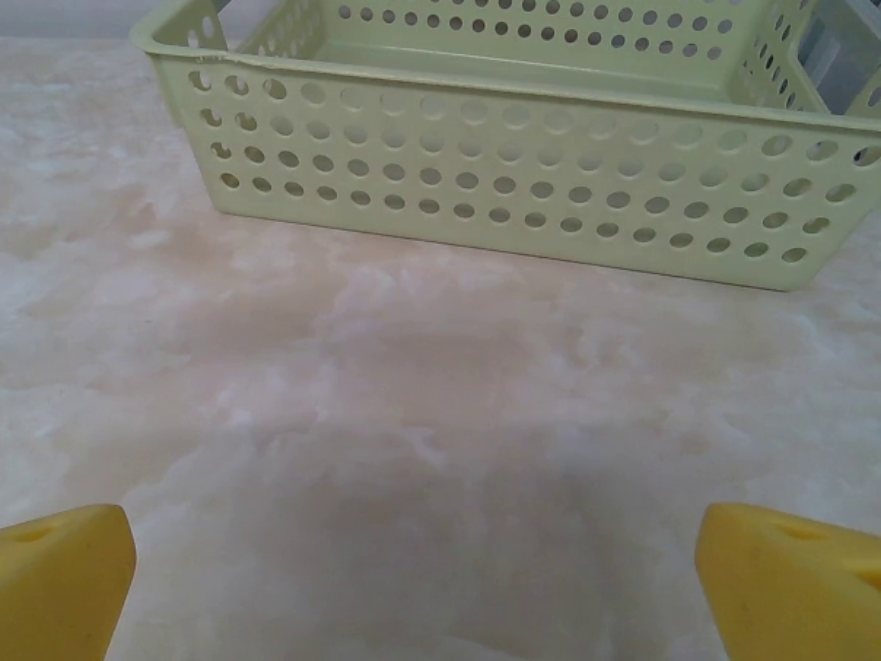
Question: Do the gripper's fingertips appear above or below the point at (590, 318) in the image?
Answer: below

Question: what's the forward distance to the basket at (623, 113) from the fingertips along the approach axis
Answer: 13.8 centimeters

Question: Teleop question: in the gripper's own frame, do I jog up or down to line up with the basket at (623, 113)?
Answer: up

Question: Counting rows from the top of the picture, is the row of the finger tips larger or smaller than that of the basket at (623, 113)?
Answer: larger

